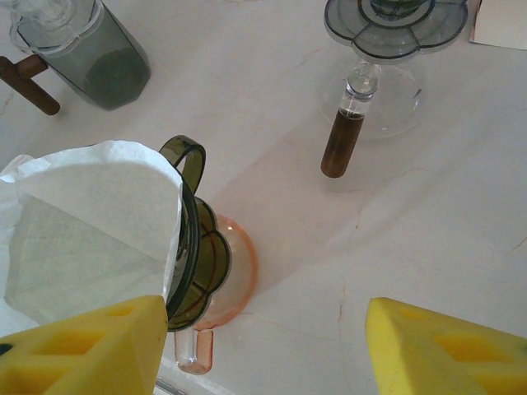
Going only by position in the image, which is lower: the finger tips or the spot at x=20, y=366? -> the spot at x=20, y=366
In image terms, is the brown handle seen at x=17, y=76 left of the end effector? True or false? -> true
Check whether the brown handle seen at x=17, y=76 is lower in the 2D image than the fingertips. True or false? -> false
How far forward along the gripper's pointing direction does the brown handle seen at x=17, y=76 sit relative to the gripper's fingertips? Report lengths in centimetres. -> about 26.7 cm
